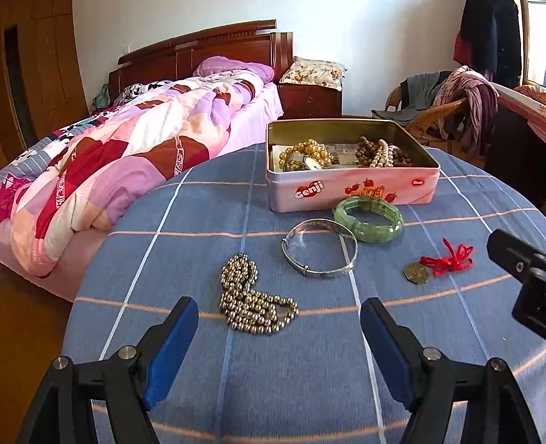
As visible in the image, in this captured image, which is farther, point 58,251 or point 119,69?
point 119,69

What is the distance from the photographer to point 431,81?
1130mm

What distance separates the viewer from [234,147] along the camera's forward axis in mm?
1051

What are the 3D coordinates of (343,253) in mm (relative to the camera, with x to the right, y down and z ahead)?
(62, 27, 217)

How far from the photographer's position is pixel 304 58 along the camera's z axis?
204.4 cm

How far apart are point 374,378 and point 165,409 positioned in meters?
0.130

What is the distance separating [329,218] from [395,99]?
1480mm

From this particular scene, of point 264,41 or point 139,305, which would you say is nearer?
point 139,305

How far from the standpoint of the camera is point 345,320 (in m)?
0.165

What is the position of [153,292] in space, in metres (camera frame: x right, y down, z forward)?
(-0.098, 0.057, 0.188)

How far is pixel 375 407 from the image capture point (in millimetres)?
112

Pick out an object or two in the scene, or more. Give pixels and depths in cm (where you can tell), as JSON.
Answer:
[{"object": "bed", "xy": [117, 162], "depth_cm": 54.2}, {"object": "brown-and-pearl bead strand", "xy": [386, 153]}, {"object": "small brass pendant", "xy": [416, 273], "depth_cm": 18.8}, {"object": "tabletop", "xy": [296, 383], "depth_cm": 13.1}, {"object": "red cord", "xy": [450, 262]}]

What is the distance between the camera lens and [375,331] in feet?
0.287

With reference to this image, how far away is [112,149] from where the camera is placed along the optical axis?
2.305 ft

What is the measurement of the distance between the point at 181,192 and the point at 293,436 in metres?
0.279

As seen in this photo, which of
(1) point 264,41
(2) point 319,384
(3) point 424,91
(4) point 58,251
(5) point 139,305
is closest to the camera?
(2) point 319,384

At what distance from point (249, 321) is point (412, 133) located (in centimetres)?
120.3

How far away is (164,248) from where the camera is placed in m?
0.229
